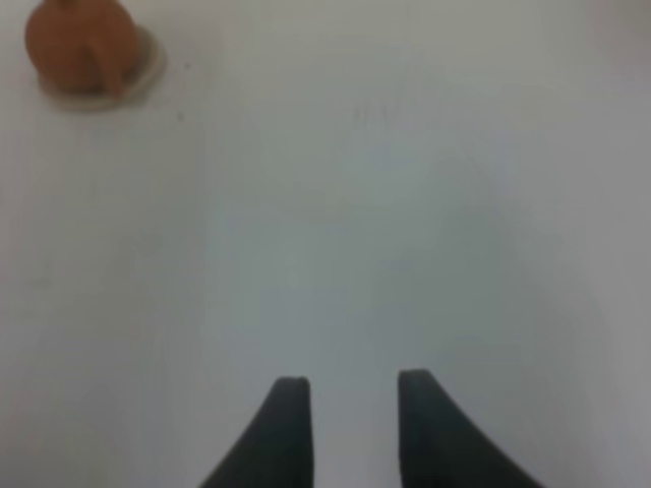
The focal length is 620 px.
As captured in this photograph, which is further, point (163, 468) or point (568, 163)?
point (568, 163)

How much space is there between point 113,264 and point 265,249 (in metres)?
0.10

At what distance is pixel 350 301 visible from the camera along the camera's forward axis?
1.195ft

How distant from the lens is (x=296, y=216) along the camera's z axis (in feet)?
1.33

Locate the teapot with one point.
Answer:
(82, 42)

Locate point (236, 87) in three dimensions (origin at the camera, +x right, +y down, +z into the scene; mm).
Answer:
(-71, -122, 482)

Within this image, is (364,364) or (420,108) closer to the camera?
(364,364)

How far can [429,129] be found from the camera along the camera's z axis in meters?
0.44

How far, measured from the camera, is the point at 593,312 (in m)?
0.35

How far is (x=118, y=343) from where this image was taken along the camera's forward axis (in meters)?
0.36

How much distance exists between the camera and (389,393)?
330 millimetres

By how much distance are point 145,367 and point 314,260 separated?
11.6cm

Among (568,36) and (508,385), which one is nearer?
(508,385)

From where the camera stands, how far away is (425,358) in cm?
34.0

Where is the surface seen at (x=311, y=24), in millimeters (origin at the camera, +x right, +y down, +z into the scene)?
(-13, -184, 521)

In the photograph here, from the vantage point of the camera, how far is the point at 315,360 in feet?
1.13

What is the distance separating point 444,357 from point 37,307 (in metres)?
0.24

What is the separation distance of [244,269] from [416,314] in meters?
0.11
